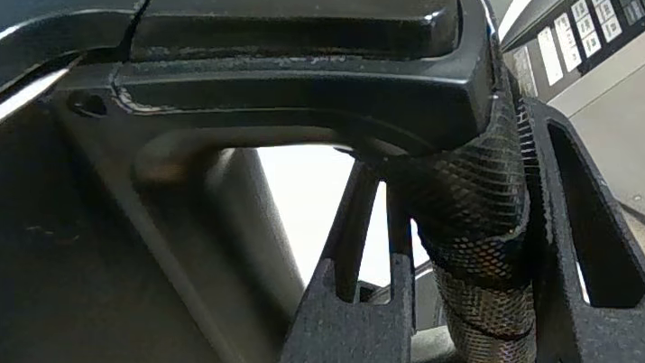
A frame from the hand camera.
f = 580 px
depth of the spot at pixel <444, 116> ... 8.0 centimetres.
point-to-point distance the spot at pixel <514, 209>–the spot at pixel <444, 116> ... 2.3 centimetres.
camera proximity the spot at pixel <627, 111> vs the spot at pixel <514, 209> ... The spot at pixel <514, 209>.
front-most of the spot at pixel <371, 55>, the spot at pixel <583, 8> ... The spot at pixel <371, 55>.
